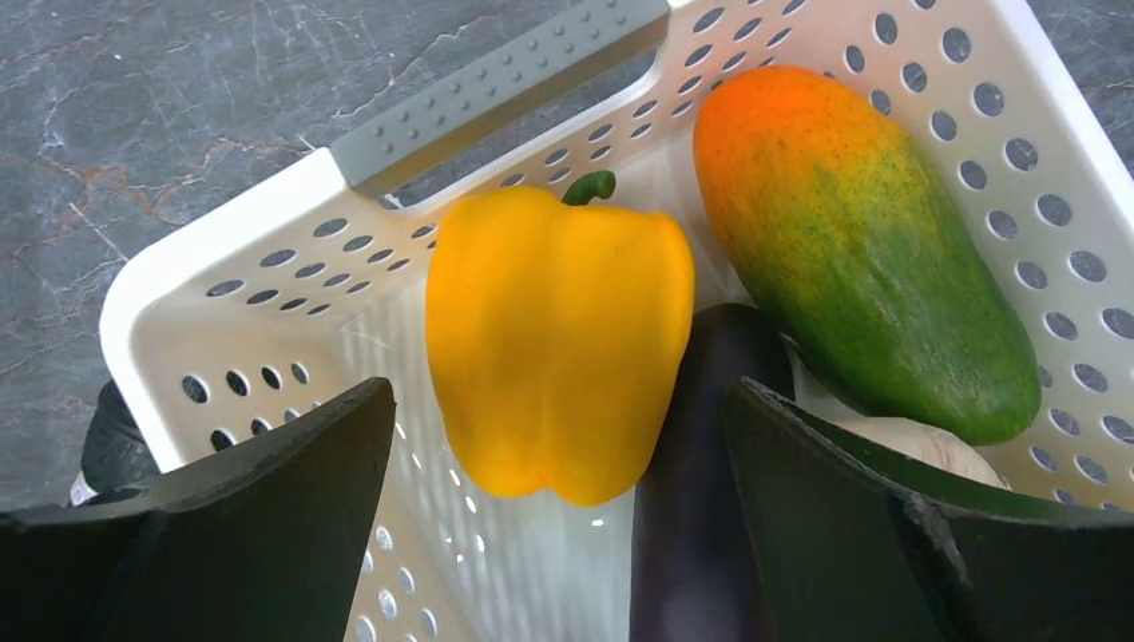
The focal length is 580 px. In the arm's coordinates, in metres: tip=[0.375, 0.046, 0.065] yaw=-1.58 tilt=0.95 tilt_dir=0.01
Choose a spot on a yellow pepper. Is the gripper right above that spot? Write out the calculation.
Yellow pepper: pixel (555, 336)
Spot straight below the gripper: (558, 387)
Error right in the picture ≈ 0.000 m
Error up in the picture ≈ 0.013 m
Picture right, in the arm's axes = (cos(yaw), sin(yaw)) = (cos(-1.58), sin(-1.58)) = (-0.009, -1.000)
Picture up, in the arm's axes = (-sin(yaw), cos(yaw)) = (1.000, -0.009)
Move = error right × picture right + error up × picture up = 0.000 × (-0.009, -1.000) + 0.013 × (1.000, -0.009) = (0.013, 0.000) m
Goal = tip + move = (0.375, 0.046) + (0.013, 0.000) = (0.388, 0.046) m
Length of the move = √(0.013² + 0.000²) = 0.013 m
Lined up (within 0.02 m)? 0.013 < 0.02, so yes
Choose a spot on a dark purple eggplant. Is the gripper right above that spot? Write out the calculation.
Dark purple eggplant: pixel (709, 496)
Spot straight below the gripper: (558, 387)
Error right in the picture ≈ 0.040 m
Error up in the picture ≈ -0.029 m
Picture right, in the arm's axes = (cos(yaw), sin(yaw)) = (cos(-1.58), sin(-1.58)) = (-0.009, -1.000)
Picture up, in the arm's axes = (-sin(yaw), cos(yaw)) = (1.000, -0.009)
Move = error right × picture right + error up × picture up = 0.040 × (-0.009, -1.000) + (-0.029) × (1.000, -0.009) = (-0.029, -0.040) m
Goal = tip + move = (0.375, 0.046) + (-0.029, -0.040) = (0.346, 0.006) m
Length of the move = √((-0.029)² + (-0.040)²) = 0.049 m
Lined up (within 0.02 m)? 0.049 ≥ 0.02, so no
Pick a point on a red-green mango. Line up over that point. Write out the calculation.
Red-green mango: pixel (856, 256)
Spot straight below the gripper: (558, 387)
Error right in the picture ≈ 0.074 m
Error up in the picture ≈ 0.033 m
Picture right, in the arm's axes = (cos(yaw), sin(yaw)) = (cos(-1.58), sin(-1.58)) = (-0.009, -1.000)
Picture up, in the arm's axes = (-sin(yaw), cos(yaw)) = (1.000, -0.009)
Move = error right × picture right + error up × picture up = 0.074 × (-0.009, -1.000) + 0.033 × (1.000, -0.009) = (0.032, -0.074) m
Goal = tip + move = (0.375, 0.046) + (0.032, -0.074) = (0.407, -0.028) m
Length of the move = √(0.032² + (-0.074)²) = 0.081 m
Lined up before the move (within 0.02 m)? 0.081 ≥ 0.02, so no
